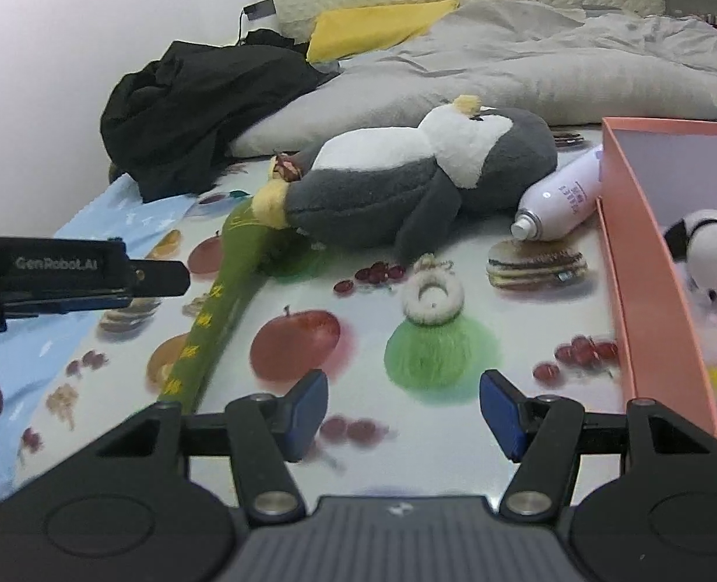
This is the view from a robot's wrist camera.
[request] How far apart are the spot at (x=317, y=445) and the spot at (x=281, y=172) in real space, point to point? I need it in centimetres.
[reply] Close to 27.8 cm.
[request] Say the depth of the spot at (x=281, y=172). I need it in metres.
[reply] It's roughly 0.435 m from the lens.
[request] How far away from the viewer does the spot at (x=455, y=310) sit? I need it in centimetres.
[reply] Looks like 35.0 cm.
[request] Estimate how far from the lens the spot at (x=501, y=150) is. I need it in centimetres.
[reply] Around 38.3 cm.
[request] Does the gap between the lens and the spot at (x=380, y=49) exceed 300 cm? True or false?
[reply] False
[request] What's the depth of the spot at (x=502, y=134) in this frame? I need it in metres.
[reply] It's 0.389 m away.
